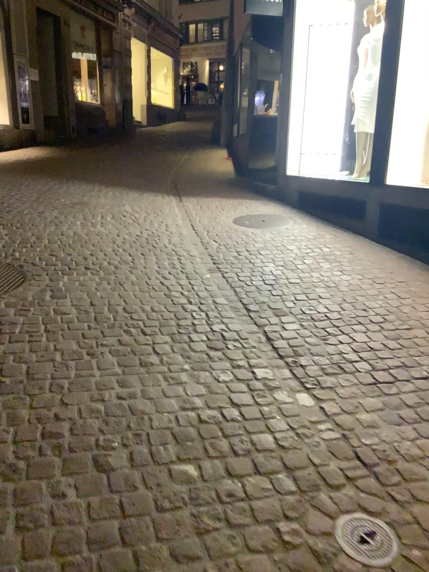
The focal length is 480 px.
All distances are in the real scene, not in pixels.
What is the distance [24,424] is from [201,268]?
220 centimetres

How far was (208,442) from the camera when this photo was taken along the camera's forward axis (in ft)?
6.21

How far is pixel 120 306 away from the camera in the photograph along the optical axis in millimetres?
3014

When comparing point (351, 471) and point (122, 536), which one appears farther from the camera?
point (351, 471)

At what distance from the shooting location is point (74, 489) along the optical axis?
62.8 inches

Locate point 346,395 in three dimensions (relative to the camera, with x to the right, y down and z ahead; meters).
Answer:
(0.64, 0.56, 2.29)

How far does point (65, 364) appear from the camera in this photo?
2.31 m

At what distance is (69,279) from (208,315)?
1.04 m

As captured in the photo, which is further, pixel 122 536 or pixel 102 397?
pixel 102 397

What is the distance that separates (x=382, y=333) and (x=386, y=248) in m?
1.88

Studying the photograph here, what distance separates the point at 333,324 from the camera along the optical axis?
119 inches

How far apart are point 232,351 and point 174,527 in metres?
1.23

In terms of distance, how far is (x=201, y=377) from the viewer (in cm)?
235

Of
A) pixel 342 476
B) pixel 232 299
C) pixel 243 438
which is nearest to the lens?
pixel 342 476

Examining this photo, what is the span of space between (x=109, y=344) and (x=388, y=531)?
1580 mm

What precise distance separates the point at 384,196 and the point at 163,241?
224cm

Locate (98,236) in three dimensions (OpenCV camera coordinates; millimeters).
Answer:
(-1055, -392, 4352)

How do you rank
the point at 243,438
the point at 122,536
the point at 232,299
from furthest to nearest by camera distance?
the point at 232,299, the point at 243,438, the point at 122,536

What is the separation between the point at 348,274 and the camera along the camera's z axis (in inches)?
151

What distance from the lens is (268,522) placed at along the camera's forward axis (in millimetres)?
1560

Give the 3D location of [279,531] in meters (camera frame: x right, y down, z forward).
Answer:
(0.21, 0.81, 1.53)

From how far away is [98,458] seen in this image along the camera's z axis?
1.74m
